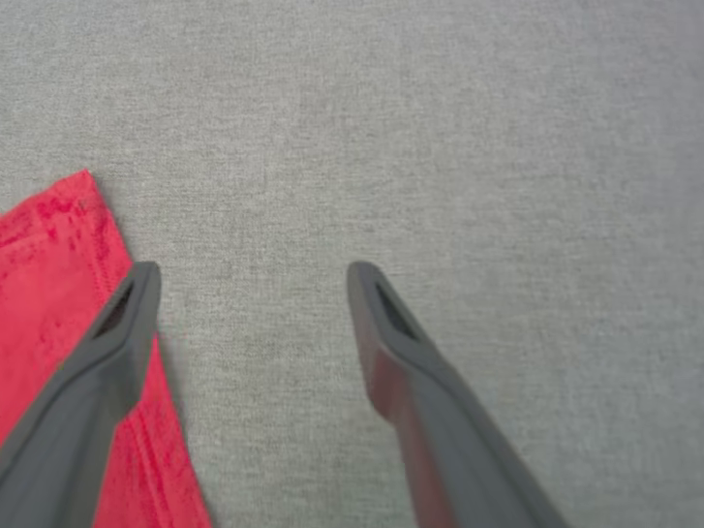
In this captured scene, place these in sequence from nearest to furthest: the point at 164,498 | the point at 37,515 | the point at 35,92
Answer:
the point at 37,515 → the point at 164,498 → the point at 35,92

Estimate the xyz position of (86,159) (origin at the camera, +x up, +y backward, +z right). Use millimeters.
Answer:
(53, -214, -132)

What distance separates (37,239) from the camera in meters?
0.193

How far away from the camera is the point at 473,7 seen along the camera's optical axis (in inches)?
10.24

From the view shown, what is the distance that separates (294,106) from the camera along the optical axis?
23.0 cm

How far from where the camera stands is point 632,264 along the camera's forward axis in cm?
20.9

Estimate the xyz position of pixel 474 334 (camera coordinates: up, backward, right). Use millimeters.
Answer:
(-27, -195, 45)

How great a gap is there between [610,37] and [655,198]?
0.091m

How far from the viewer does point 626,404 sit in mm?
191

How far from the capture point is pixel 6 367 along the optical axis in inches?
6.94

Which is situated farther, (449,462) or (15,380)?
(15,380)

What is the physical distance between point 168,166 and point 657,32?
248 mm

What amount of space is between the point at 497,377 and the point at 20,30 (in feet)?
1.071

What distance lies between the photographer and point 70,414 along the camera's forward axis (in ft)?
0.212

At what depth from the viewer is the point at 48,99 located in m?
0.229

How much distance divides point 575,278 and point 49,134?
0.834ft

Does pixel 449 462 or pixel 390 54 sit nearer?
pixel 449 462

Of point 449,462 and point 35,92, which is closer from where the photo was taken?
point 449,462

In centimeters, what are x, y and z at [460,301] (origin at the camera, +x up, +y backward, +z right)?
(-1.5, -19.9, 4.1)

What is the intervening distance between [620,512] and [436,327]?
0.275 ft

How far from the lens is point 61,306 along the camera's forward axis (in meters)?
0.184

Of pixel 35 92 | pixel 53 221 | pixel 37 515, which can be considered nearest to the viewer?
pixel 37 515

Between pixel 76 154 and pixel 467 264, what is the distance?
19.2 cm
